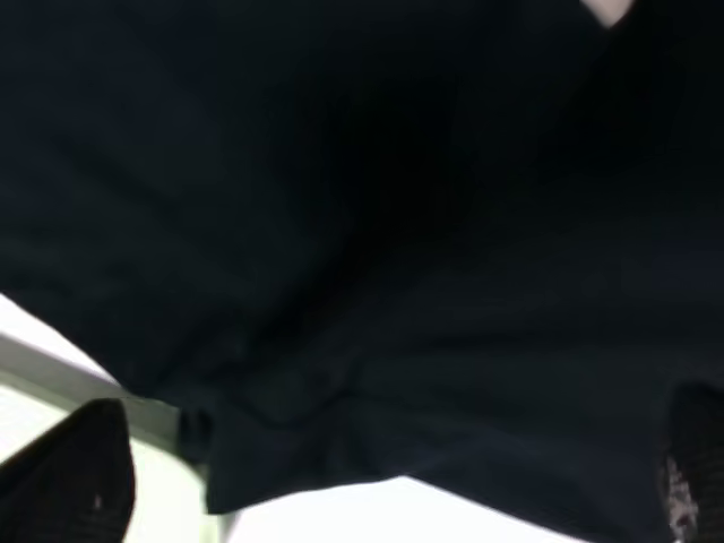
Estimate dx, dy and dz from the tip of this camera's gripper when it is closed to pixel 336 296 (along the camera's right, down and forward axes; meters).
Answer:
(-0.014, -0.023, 0.098)

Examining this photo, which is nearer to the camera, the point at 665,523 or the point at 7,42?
the point at 7,42

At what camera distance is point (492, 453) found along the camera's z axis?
0.784ft

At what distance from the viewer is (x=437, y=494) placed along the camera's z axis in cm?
25.1

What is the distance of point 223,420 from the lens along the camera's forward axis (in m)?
0.223

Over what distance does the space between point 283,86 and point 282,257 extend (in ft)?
0.172

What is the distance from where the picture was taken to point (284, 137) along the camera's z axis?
20.9 centimetres

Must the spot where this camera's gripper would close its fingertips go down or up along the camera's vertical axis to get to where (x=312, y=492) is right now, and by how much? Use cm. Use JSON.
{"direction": "down", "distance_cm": 4.8}

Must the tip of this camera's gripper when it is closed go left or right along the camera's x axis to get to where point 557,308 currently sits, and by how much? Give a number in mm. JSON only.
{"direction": "right", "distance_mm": 59}

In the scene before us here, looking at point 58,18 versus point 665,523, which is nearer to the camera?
point 58,18

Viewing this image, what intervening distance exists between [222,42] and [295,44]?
21 mm

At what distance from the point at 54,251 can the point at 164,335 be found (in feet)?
0.138

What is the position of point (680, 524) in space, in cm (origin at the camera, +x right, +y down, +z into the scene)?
(5.4, 4.3, 11.9)

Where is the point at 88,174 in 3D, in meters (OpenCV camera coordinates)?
(-0.085, -0.031, 0.209)

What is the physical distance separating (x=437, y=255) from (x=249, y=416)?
80mm

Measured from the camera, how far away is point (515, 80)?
204mm

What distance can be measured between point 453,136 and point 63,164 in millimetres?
118

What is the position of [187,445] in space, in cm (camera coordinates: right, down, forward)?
(-6.1, 5.7, 23.1)

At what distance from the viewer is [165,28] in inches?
7.82

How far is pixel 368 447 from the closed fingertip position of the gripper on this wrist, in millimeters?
110

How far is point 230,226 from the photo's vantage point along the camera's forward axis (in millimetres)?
216

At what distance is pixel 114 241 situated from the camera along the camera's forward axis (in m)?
0.216

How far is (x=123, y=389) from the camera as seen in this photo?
23.1 cm

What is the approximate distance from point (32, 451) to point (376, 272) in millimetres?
132
